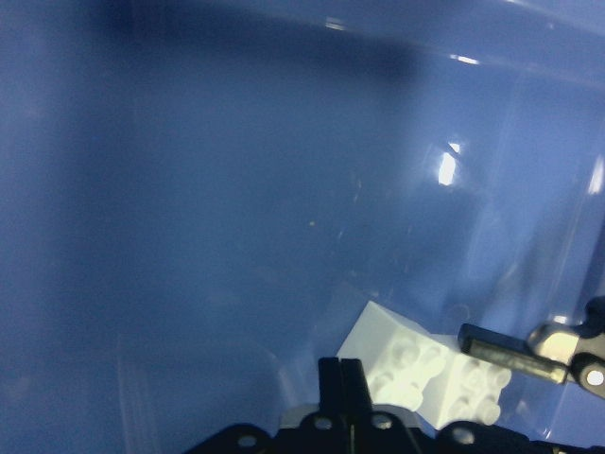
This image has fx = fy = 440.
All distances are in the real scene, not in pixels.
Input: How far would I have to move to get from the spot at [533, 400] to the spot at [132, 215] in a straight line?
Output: 24.8 cm
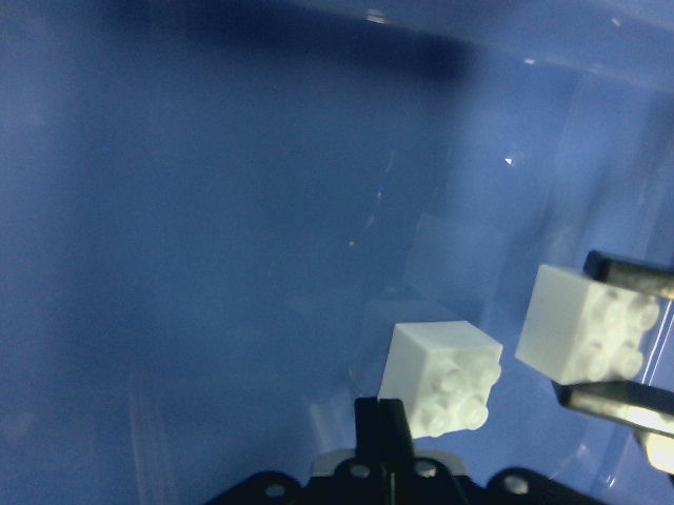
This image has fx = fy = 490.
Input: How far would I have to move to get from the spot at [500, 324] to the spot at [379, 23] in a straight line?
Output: 11.9 cm
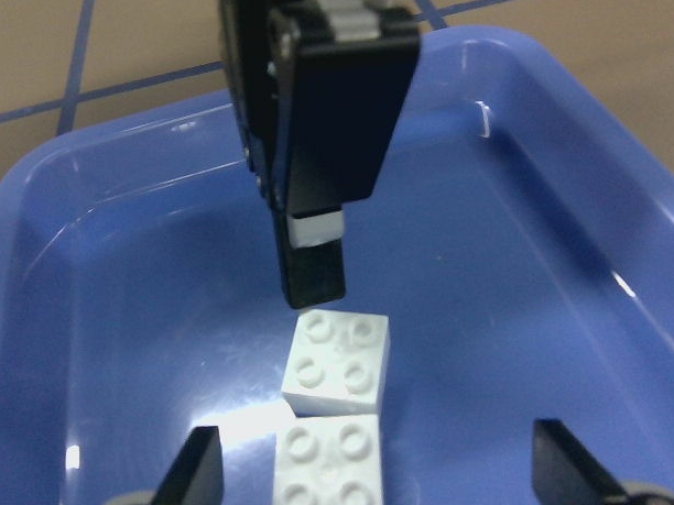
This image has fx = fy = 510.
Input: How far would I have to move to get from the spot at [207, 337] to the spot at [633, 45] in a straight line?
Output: 27.9 cm
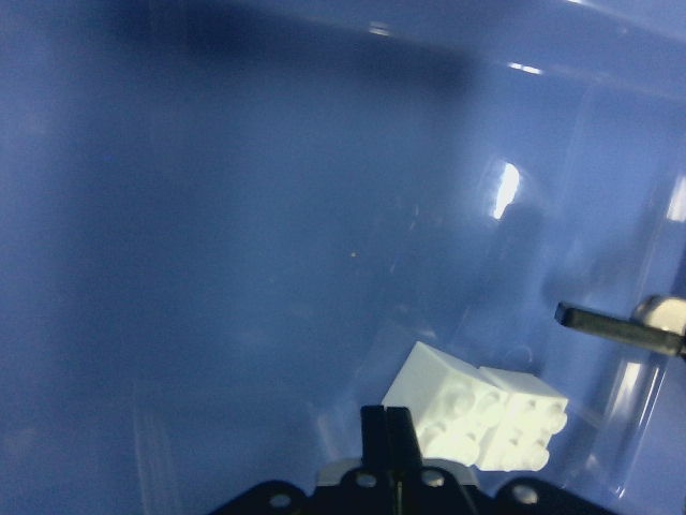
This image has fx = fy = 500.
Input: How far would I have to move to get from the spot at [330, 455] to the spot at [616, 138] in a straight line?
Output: 15.5 cm
